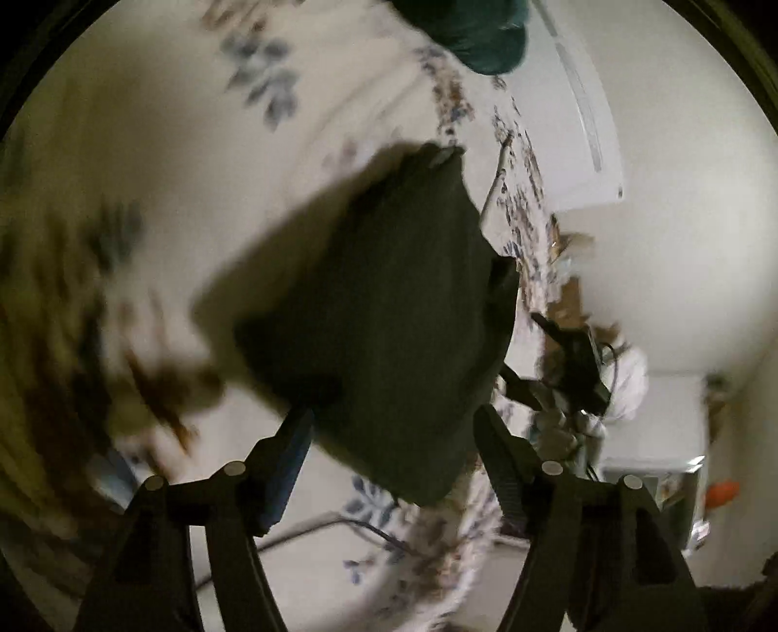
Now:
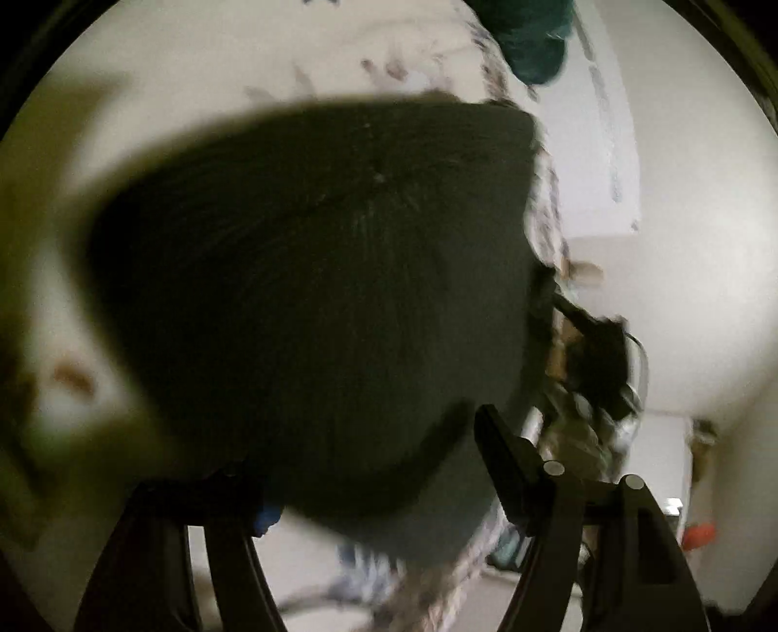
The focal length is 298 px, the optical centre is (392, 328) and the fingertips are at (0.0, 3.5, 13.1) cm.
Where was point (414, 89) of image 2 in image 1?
[363, 160]
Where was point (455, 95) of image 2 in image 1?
[403, 141]
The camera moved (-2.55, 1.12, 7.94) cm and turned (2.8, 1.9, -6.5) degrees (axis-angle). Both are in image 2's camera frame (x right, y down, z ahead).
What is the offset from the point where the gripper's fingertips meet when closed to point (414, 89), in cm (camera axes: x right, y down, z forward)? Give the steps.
Same point in image 1: (363, 160)
Lens distortion: too large to triangulate
Depth by eye ≈ 12.2 cm
Right of the camera ≈ 1.2 cm
Down from the camera ≈ -12.8 cm
From the fingertips = (right, down, depth) - fingertips = (1.2, -12.8, 12.2) - (0.0, 3.5, 13.1) = (1.2, -16.3, -0.9) cm
If I closed now, would that point be between the fingertips? no
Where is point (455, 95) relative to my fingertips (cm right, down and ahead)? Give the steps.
Same point in image 1: (403, 141)
Lens distortion: too large to triangulate
Depth by eye ≈ 16.5 cm
Right of the camera ≈ 4.6 cm
Down from the camera ≈ -17.0 cm
From the fingertips = (right, down, depth) - fingertips = (4.6, -17.0, 16.5) - (0.0, 3.5, 13.1) = (4.6, -20.5, 3.4) cm
If I closed now, would that point be between the fingertips? no
